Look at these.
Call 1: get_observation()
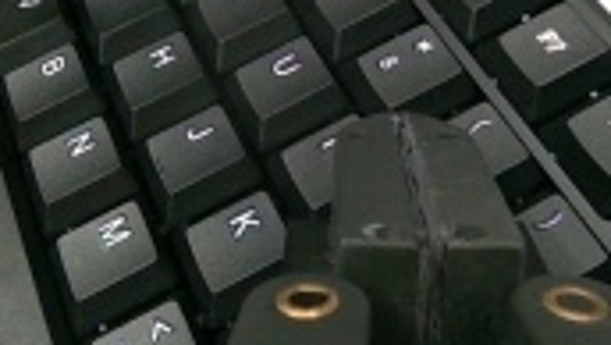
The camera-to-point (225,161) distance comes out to 128 millimetres.
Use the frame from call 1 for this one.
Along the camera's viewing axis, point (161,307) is 118 millimetres out.
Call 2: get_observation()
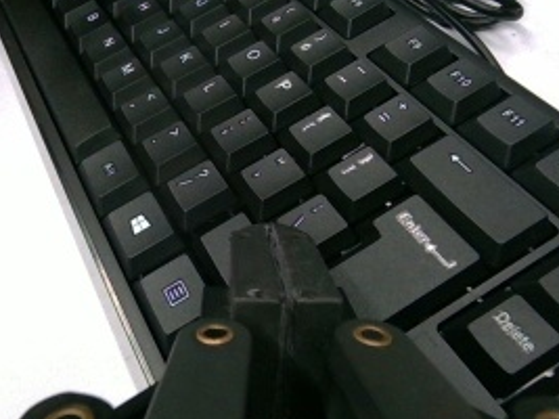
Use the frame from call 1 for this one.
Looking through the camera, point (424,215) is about 77 millimetres away.
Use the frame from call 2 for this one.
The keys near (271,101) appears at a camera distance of 141 millimetres.
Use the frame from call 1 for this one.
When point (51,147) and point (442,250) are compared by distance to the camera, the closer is point (442,250).
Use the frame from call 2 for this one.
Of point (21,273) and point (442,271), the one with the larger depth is point (21,273).
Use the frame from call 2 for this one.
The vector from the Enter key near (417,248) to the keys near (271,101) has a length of 62 millimetres.
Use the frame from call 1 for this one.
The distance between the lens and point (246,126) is 135 millimetres.
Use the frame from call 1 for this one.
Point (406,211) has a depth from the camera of 78 millimetres.
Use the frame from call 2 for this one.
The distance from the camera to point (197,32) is 167 millimetres.
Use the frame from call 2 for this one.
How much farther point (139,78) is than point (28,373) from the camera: 32 millimetres.
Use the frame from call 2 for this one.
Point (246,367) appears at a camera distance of 60 millimetres.
